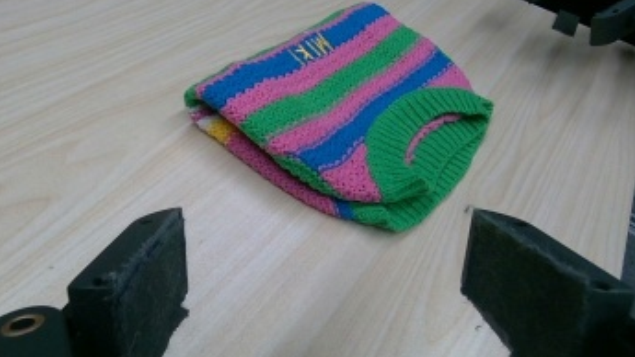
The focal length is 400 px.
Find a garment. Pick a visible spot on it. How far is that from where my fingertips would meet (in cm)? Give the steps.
Where the fingertips would meet: at (325, 234), depth ≈ 11.4 cm
Garment: at (348, 111), depth ≈ 22.8 cm
Ahead = object depth - fingertip depth = 22.8 - 11.4 = 11.4 cm
Right of the fingertips ≈ 2.3 cm
Down from the fingertips ≈ -6.3 cm
Total distance = √(ahead² + right² + down²) = √(11.4² + 2.3² + (-6.3)²) = 13.2 cm
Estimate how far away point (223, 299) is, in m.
0.16
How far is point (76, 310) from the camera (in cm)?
6.5
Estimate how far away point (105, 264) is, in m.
0.07
